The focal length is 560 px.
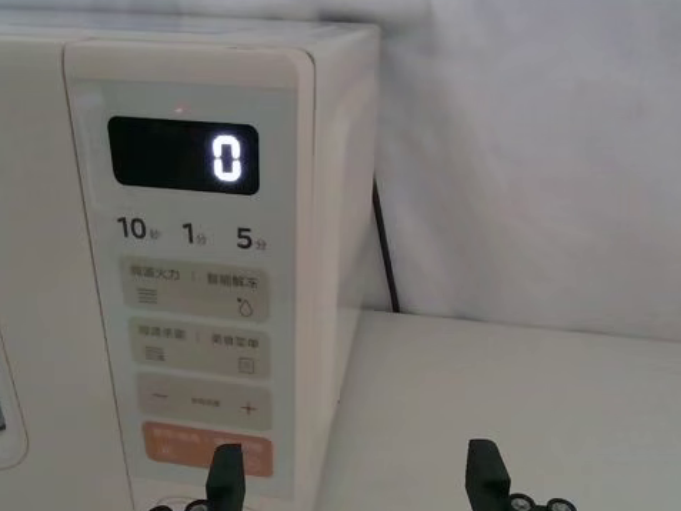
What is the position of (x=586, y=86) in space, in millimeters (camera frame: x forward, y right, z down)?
(427, 184, -127)

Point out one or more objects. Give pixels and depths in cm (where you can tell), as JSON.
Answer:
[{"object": "white cloth", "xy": [556, 140], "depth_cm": 44.6}, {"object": "orange-red key", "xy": [206, 444]}, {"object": "dark cable", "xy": [384, 250]}, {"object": "display", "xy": [222, 156], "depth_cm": 18.7}]

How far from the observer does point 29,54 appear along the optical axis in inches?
7.21

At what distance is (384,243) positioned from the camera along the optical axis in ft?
1.672

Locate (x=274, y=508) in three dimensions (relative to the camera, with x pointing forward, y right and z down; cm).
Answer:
(24.9, -3.0, 11.5)

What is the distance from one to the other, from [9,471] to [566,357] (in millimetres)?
410

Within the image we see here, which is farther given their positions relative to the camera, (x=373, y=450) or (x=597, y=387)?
(x=597, y=387)

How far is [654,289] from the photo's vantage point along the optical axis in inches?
19.10

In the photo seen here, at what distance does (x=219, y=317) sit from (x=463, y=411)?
25.4 cm

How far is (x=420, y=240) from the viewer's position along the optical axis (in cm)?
50.2

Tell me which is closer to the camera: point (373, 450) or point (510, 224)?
point (373, 450)

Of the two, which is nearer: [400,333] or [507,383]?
[507,383]

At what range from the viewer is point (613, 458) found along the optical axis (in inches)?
14.58

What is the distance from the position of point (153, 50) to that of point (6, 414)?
18.3cm

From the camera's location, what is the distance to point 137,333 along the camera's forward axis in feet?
0.724

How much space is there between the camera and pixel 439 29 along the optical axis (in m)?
0.425

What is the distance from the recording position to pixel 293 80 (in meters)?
0.175

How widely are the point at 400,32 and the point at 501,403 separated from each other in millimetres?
289
